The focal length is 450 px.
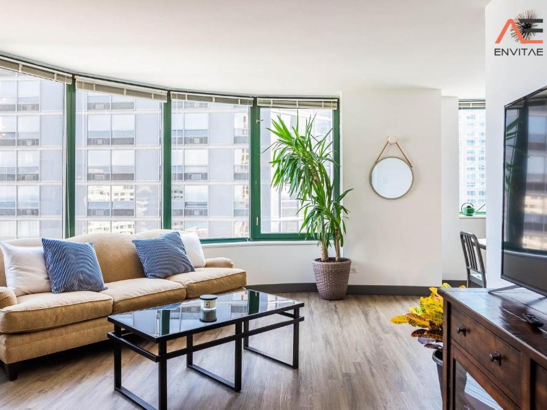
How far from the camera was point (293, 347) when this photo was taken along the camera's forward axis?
3.05 meters

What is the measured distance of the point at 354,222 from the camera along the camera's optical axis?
5462mm

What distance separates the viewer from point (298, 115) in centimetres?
568

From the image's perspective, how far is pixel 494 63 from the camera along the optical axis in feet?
9.14

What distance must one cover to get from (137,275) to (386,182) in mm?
3044

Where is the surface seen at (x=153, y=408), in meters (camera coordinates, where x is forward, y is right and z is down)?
(2.47, -0.66, 1.13)

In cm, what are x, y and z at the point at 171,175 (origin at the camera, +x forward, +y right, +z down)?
(521, -119, -34)

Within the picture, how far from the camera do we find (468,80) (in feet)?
16.4

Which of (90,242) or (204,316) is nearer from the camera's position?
(204,316)

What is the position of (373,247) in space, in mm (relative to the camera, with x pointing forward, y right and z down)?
(5443, 1202, 507)

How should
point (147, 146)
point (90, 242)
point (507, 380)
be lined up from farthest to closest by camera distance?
point (147, 146) → point (90, 242) → point (507, 380)

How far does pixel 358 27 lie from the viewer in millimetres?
3374

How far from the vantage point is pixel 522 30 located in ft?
8.25

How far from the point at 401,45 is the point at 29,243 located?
11.5ft

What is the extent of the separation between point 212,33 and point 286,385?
8.55ft

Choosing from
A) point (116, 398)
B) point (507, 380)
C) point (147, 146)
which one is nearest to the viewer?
point (507, 380)

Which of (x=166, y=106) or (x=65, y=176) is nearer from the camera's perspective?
(x=65, y=176)

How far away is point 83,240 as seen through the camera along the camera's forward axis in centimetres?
396

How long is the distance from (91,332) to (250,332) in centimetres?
124

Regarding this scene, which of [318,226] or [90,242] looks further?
[318,226]

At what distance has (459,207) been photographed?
589 centimetres

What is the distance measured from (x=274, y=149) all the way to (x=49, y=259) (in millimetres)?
3007

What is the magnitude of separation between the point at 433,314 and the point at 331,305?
2.61m
